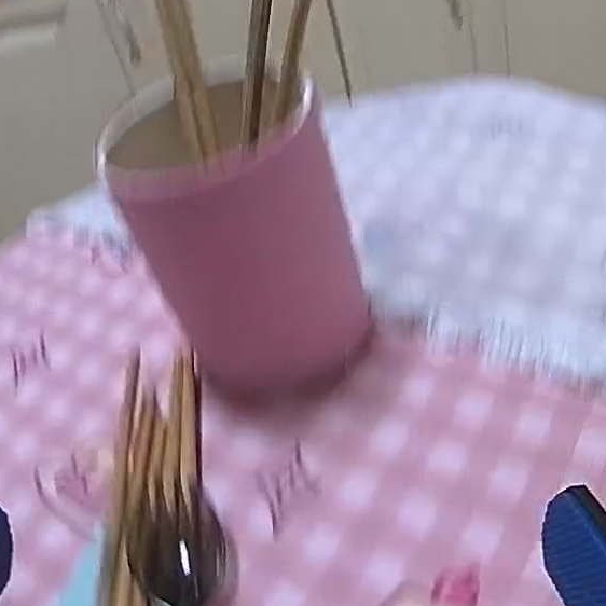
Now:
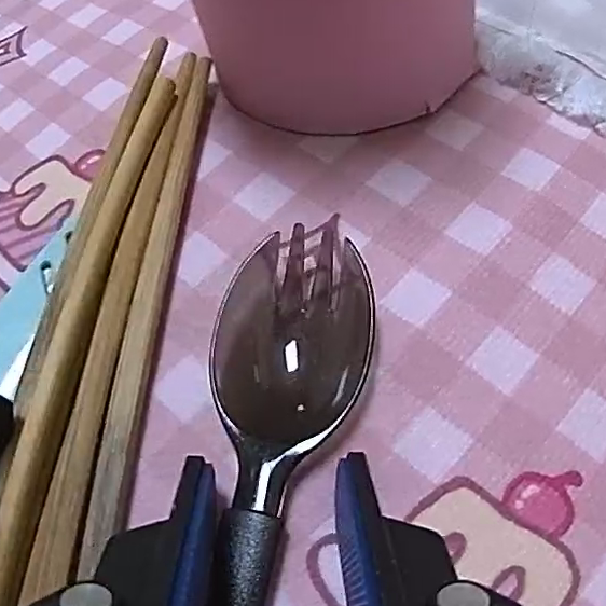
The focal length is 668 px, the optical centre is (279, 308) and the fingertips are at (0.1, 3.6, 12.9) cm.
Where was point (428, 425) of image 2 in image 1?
[378, 561]
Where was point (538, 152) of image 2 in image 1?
[421, 373]
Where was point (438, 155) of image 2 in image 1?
[356, 391]
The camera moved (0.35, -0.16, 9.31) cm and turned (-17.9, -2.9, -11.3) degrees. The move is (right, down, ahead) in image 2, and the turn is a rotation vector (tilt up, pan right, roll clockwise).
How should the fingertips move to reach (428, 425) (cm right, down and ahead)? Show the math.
In image 1: (378, 561)
Lens distortion: too large to triangulate
Depth by eye: about 13.3 cm
Right of the camera: about 3.1 cm
Down from the camera: about 2.4 cm
Offset = (right, down, depth) - fingertips = (3.1, 2.4, 13.3) - (0.1, 3.6, 12.9) = (3.0, -1.2, 0.4) cm
Is that point where the fingertips would close? maybe
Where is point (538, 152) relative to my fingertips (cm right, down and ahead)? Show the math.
In image 1: (421, 373)
Lens distortion: too large to triangulate
Depth by eye: about 16.3 cm
Right of the camera: about 6.8 cm
Down from the camera: about -4.1 cm
Offset = (right, down, depth) - fingertips = (6.8, -4.1, 16.3) - (0.1, 3.6, 12.9) = (6.7, -7.7, 3.4) cm
Is that point where the fingertips would close? no
